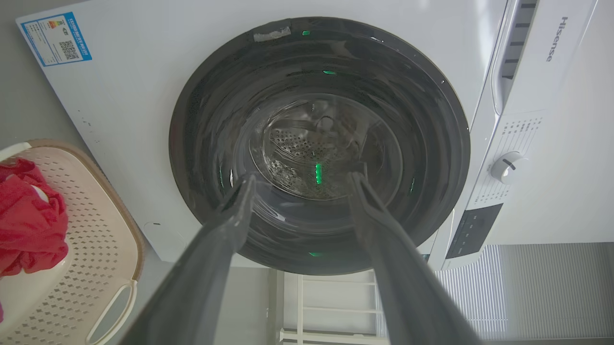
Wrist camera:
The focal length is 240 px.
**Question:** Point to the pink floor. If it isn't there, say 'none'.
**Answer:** none

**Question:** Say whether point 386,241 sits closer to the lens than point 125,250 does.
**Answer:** Yep.

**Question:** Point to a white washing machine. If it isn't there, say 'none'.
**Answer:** 134,119

